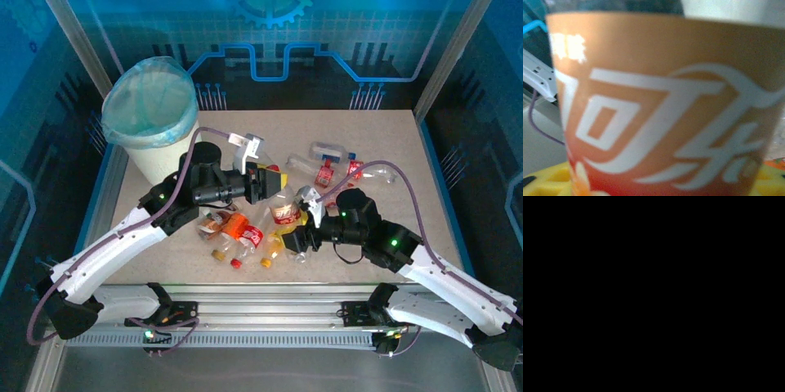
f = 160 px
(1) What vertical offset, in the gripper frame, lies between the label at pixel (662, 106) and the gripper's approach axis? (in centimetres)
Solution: Roughly 4.9 cm up.
